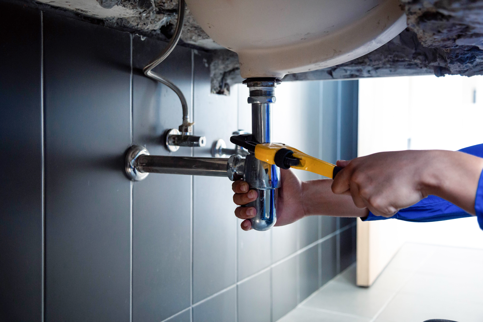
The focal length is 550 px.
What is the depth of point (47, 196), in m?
0.802
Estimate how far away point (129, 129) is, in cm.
91.7
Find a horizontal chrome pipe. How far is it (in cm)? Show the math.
Location: (181, 165)
Edge pixels: (125, 162), (244, 168)
Span in pixels = √((244 - 125)² + (168 - 162)²) = 119 px
Actual span ≈ 19.0 cm
Depth = focal length · actual span / span in pixels = 550 · 19.0 / 119 = 87.8 cm
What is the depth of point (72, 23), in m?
0.828
